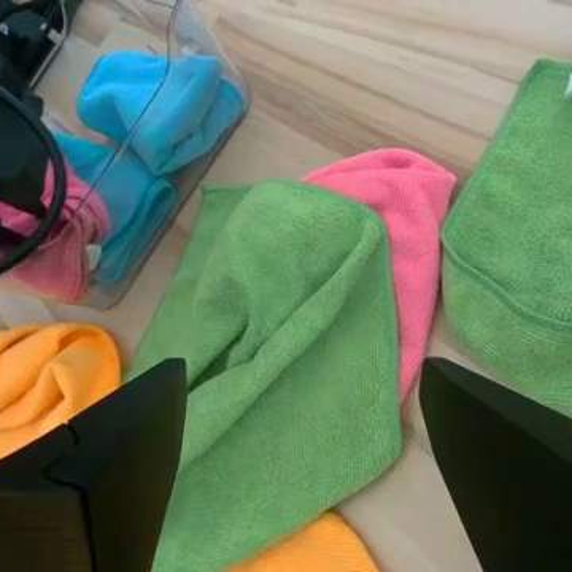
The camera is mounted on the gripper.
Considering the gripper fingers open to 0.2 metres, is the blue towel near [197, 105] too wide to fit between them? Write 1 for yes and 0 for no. 0
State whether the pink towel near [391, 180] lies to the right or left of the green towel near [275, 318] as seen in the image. right
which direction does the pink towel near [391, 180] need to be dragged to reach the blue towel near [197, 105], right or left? left
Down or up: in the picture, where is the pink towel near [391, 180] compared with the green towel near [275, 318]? up
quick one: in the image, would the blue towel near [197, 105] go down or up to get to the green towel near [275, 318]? down
